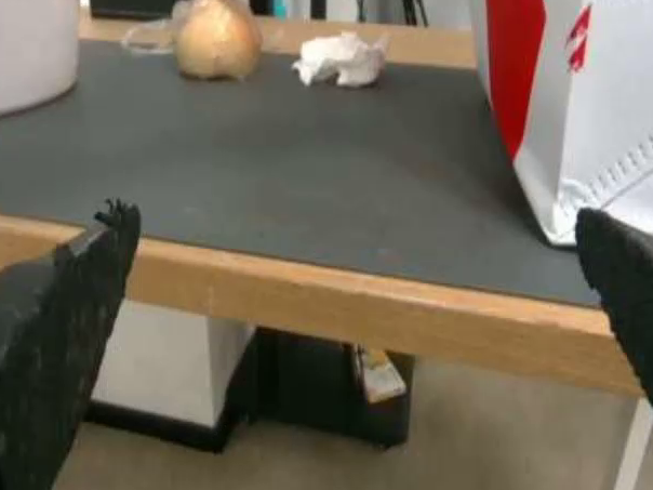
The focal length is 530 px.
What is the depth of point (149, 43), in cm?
68.8
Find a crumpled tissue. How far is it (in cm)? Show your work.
Position in the image: (340, 58)
Edges: (295, 60), (384, 60)
Apparent size = 384 - 295 = 89 px
Actual size ≈ 9.3 cm
Depth = focal length · actual size / apparent size = 530 · 9.3 / 89 = 55.4 cm
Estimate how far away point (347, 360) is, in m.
1.364
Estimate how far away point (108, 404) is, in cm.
131.5
